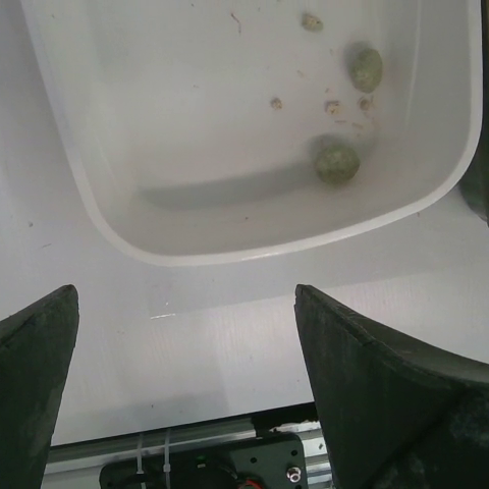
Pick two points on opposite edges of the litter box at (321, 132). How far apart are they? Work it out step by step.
Actual size ~ 27.7 cm
Endpoints: (60, 132), (479, 132)
Apparent size = 479 - 60 = 419 px
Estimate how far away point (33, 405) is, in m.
0.106
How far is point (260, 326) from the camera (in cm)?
36.5
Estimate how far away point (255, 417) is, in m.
0.385
